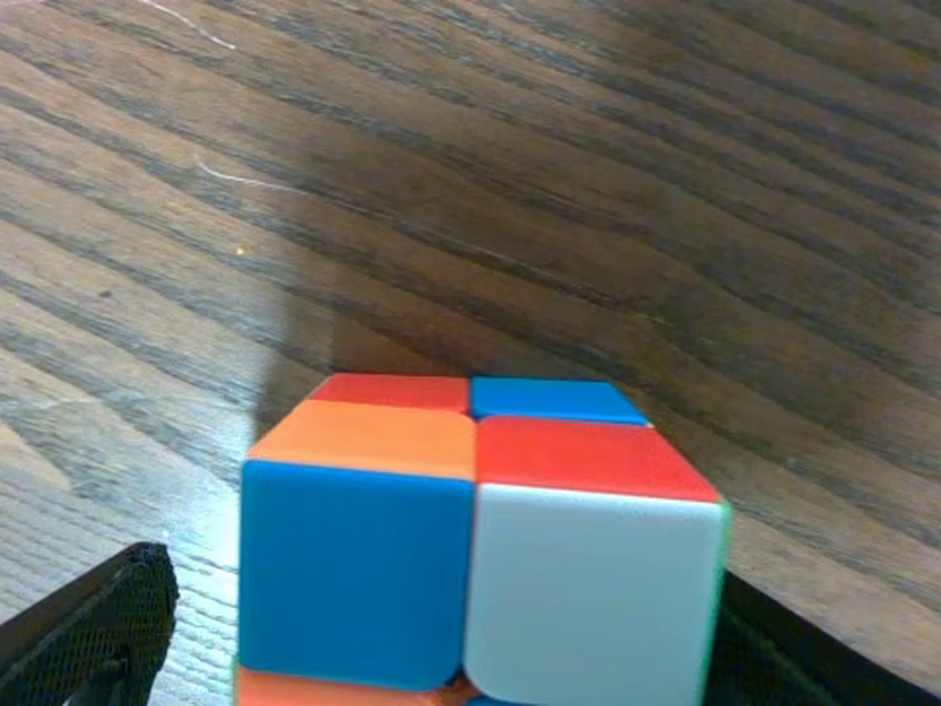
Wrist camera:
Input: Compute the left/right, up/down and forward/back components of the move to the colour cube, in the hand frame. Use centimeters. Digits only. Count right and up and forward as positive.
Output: 1.0, 2.7, -2.0
